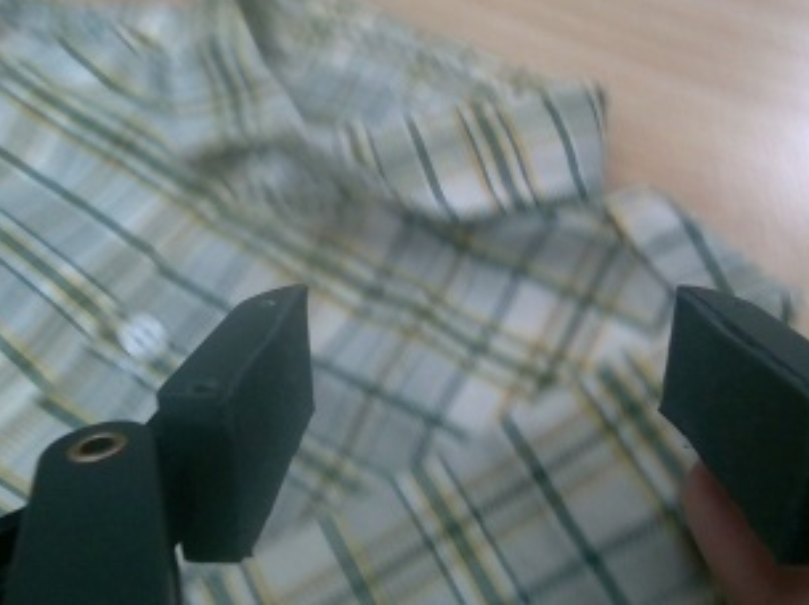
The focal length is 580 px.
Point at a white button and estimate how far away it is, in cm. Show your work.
Pixel: (144, 340)
Edges: (127, 353), (157, 323)
Span in pixels = √((157 − 127)² + (353 − 323)²) = 42 px
Real span ≈ 1.0 cm
Distance = focal length × real span / span in pixels = 580 × 1.0 / 42 = 13.8 cm
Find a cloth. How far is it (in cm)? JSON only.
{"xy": [155, 160], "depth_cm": 17.9}
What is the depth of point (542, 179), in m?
0.146
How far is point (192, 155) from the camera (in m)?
0.172
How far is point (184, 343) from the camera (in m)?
0.146
